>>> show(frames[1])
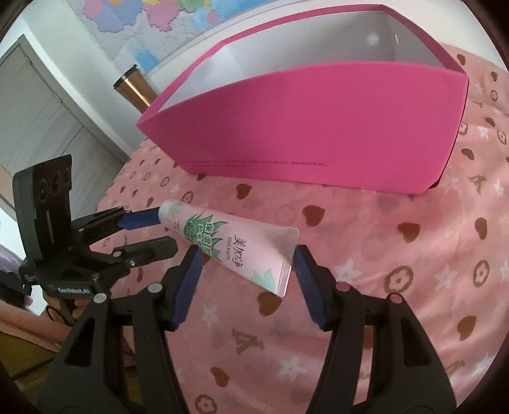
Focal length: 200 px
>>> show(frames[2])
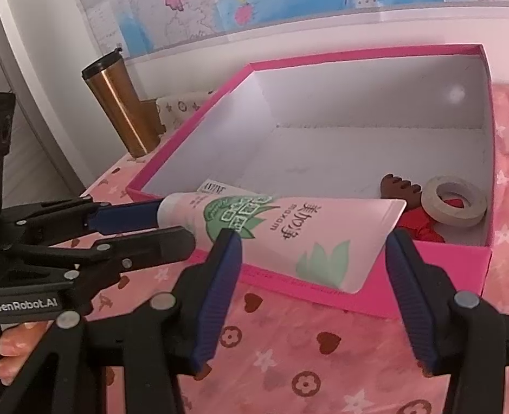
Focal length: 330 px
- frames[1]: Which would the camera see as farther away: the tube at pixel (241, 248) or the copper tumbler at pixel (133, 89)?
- Between the tube at pixel (241, 248) and the copper tumbler at pixel (133, 89), the one lying at greater depth is the copper tumbler.
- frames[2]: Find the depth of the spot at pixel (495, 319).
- Measured from the camera, the spot at pixel (495, 319) is 61 millimetres away.
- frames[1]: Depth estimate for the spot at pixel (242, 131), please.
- The camera is separated from the spot at pixel (242, 131) by 140 millimetres.
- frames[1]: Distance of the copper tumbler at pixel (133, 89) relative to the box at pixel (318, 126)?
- The distance separating the box at pixel (318, 126) and the copper tumbler at pixel (133, 89) is roughly 503 millimetres.
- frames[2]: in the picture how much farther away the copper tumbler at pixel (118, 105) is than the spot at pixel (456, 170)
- Measured from the camera, the copper tumbler at pixel (118, 105) sits behind the spot at pixel (456, 170) by 260 millimetres.
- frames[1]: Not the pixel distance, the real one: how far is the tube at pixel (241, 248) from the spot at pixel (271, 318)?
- A straight line from the tube at pixel (241, 248) to the spot at pixel (271, 318) would be 56 millimetres long.
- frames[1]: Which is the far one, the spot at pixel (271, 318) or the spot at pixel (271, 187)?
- When the spot at pixel (271, 318) and the spot at pixel (271, 187) are compared by camera distance, the farther is the spot at pixel (271, 187).
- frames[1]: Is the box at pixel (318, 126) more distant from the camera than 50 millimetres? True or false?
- true
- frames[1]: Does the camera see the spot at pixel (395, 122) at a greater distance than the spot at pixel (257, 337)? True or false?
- false
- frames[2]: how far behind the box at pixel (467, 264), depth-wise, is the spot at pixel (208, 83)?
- The additional distance from the camera to the spot at pixel (208, 83), beyond the box at pixel (467, 264), is 423 millimetres.
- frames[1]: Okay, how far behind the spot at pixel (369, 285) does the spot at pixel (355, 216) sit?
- Depth-wise, the spot at pixel (355, 216) exceeds the spot at pixel (369, 285) by 31 millimetres.
